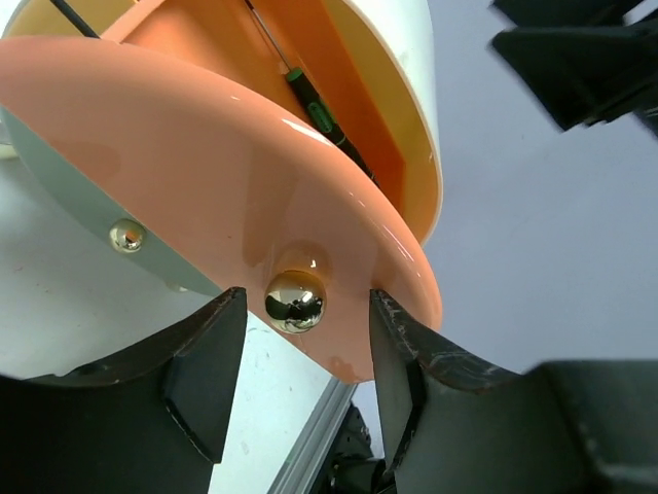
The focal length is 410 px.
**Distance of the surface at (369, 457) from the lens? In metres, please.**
0.567

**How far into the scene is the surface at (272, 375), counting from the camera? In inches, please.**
17.6

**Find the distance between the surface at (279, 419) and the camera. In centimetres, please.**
44.2

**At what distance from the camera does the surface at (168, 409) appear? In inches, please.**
3.0

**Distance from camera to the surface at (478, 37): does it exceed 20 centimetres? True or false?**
True

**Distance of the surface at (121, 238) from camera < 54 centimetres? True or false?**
True

